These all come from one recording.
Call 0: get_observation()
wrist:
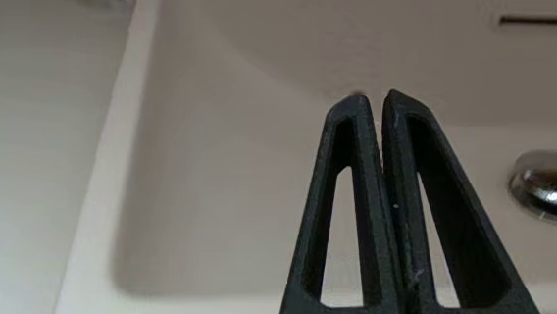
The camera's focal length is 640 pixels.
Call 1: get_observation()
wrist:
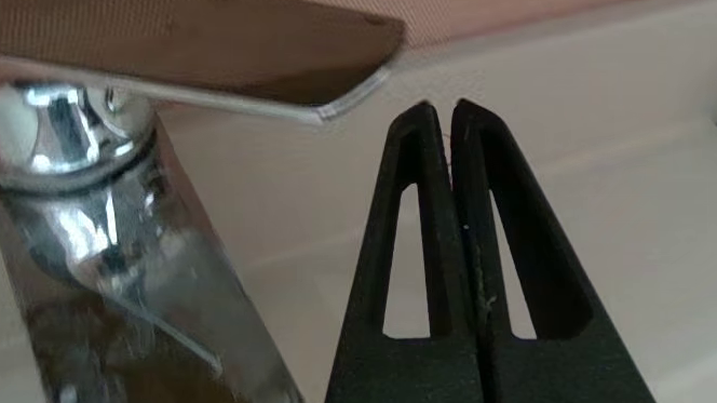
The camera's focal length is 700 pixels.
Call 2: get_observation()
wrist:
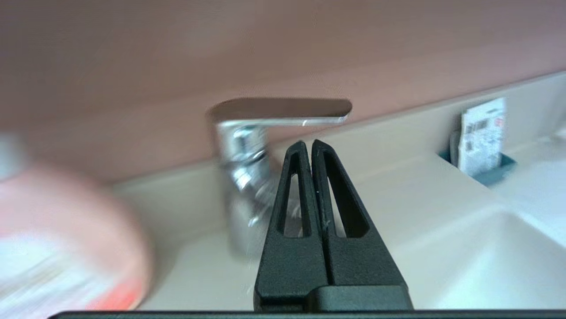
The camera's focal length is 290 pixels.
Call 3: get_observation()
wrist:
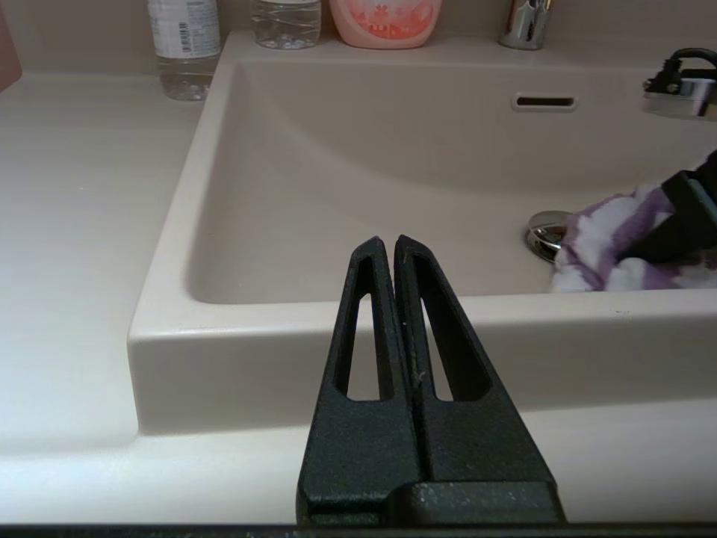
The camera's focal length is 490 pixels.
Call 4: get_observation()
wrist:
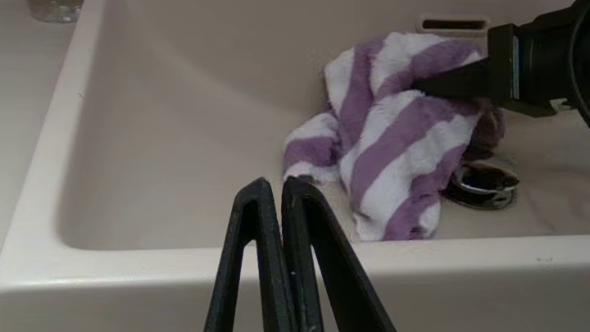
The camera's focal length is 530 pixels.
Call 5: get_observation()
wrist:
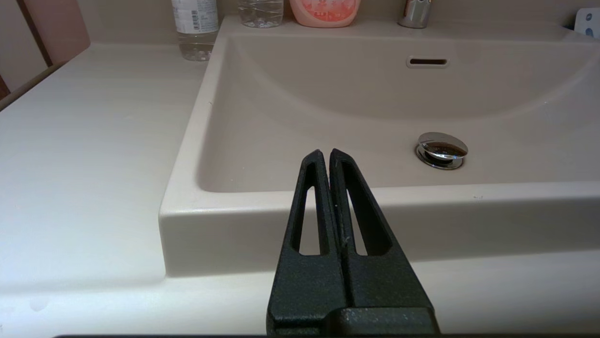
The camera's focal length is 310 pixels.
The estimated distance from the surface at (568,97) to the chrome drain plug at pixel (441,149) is twenty-four centimetres.
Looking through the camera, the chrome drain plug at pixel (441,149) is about forty-two centimetres away.
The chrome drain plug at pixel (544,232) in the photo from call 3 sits forty-three centimetres from the camera.
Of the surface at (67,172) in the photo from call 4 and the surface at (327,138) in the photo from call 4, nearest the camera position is the surface at (67,172) in the photo from call 4.
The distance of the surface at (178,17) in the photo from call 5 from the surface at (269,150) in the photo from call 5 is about twenty-six centimetres.
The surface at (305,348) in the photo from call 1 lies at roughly twenty-seven centimetres from the camera.
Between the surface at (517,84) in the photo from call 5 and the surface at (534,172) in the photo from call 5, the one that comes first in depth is the surface at (534,172) in the photo from call 5.
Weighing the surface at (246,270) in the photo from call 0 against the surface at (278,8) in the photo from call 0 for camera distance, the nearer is the surface at (246,270) in the photo from call 0.
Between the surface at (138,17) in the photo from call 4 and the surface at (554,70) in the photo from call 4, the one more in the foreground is the surface at (554,70) in the photo from call 4.
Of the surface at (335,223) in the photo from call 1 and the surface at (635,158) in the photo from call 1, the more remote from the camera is the surface at (635,158) in the photo from call 1.
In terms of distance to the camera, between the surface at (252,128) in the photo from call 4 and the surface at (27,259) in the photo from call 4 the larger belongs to the surface at (252,128) in the photo from call 4.
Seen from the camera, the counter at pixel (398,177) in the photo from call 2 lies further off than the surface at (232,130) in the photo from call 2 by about sixteen centimetres.
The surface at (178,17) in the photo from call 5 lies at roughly forty-four centimetres from the camera.
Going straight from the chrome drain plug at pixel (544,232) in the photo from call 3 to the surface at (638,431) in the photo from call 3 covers twenty-five centimetres.
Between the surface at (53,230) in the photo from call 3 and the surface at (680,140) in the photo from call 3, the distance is fifty-six centimetres.
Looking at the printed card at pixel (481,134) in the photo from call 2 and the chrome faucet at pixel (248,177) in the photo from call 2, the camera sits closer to the chrome faucet.
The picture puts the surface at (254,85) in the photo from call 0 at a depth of forty-eight centimetres.
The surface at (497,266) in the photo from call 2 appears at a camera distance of thirty-three centimetres.
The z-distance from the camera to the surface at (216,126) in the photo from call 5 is twenty-four centimetres.
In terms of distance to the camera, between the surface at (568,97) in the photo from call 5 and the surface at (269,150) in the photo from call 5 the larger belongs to the surface at (568,97) in the photo from call 5.
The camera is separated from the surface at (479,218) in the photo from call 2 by thirty-three centimetres.
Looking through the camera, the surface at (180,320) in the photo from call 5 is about seventeen centimetres away.
